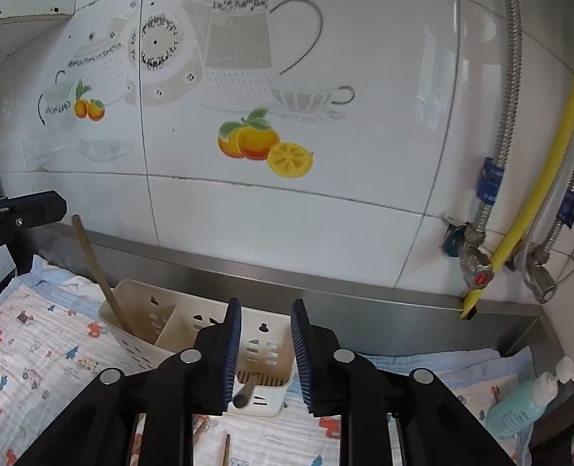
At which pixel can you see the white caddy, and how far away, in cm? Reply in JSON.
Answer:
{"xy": [263, 348], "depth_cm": 26.1}

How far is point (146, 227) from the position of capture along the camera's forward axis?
33.6 cm

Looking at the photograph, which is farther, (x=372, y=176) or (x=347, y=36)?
(x=372, y=176)

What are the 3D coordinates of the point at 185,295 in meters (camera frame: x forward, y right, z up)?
(0.243, -0.099, -0.062)

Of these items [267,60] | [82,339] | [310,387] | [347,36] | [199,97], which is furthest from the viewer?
[82,339]

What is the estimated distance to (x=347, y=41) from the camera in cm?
19.1

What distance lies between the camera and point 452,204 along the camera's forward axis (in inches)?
10.00

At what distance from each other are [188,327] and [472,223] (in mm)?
326

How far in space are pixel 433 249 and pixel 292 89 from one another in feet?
0.780

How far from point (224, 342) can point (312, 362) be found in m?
0.031

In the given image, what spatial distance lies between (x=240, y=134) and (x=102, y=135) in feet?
0.632

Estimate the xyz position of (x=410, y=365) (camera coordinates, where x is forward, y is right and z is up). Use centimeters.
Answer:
(33.8, 19.2, -19.8)

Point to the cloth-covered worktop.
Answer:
[25, 370]

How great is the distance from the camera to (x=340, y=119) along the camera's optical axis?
23.2 centimetres

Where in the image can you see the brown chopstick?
(244, 393)

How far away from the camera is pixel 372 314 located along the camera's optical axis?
31.7 cm

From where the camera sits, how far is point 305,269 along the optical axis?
330mm

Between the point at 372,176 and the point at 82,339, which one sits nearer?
the point at 372,176

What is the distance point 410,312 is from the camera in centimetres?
30.7

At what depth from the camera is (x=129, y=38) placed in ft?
0.655
